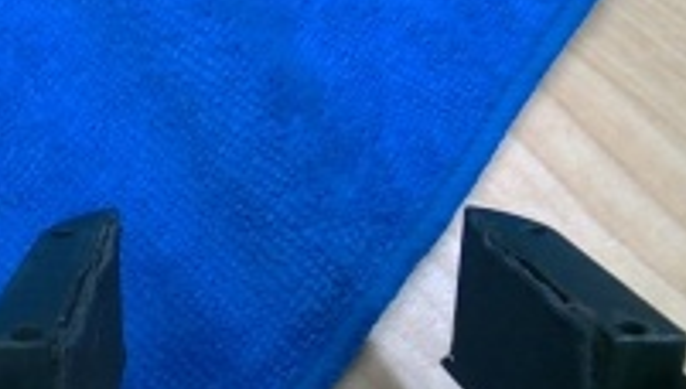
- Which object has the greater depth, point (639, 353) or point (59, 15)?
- Point (59, 15)
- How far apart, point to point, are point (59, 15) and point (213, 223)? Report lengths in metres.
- 0.045 m
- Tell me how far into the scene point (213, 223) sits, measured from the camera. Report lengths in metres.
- 0.107 m
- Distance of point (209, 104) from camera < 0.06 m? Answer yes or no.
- No
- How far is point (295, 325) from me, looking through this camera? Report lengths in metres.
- 0.105 m
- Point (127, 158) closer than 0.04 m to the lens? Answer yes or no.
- No
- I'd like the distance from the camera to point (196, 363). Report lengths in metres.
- 0.098 m
